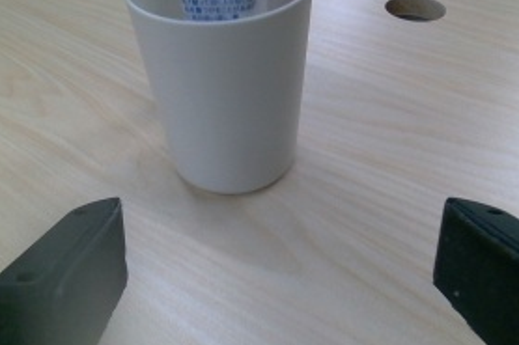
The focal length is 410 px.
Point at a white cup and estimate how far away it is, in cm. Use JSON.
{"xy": [223, 66], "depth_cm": 14.9}
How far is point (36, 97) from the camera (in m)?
0.283
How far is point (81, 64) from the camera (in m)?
0.311
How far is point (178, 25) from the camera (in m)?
0.140
